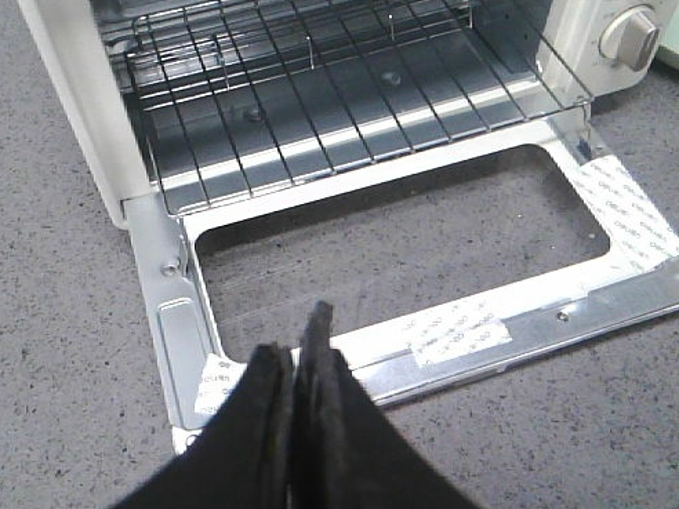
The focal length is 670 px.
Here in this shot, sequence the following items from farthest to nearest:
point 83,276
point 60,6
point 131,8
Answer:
point 131,8
point 83,276
point 60,6

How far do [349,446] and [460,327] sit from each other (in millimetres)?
271

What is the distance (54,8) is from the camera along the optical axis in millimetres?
278

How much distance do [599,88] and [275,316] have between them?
25.8cm

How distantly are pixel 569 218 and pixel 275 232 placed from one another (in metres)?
0.18

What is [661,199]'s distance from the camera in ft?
1.45

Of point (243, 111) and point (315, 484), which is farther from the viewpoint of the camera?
point (243, 111)

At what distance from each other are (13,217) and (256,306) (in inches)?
7.08

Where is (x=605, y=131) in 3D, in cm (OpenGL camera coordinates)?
(18.3, 8.5, -47.8)

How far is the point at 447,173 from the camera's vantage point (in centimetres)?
45.6

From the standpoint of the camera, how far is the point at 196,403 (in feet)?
1.06

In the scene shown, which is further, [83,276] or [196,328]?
[83,276]

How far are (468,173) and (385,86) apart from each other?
0.262 ft

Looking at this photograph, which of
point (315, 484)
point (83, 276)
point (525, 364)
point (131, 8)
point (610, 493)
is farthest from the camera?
point (131, 8)

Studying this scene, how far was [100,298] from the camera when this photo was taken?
40.0 cm

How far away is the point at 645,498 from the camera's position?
13.13 inches

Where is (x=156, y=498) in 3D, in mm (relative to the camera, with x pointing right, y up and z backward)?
(-19, -25, -69)

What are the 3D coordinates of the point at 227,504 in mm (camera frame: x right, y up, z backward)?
(-11, -25, -69)

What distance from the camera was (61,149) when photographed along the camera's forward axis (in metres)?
0.47

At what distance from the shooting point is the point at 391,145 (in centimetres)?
41.5

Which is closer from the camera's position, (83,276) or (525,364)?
(525,364)

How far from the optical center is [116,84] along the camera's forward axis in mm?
322

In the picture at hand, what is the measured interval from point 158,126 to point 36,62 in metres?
0.18
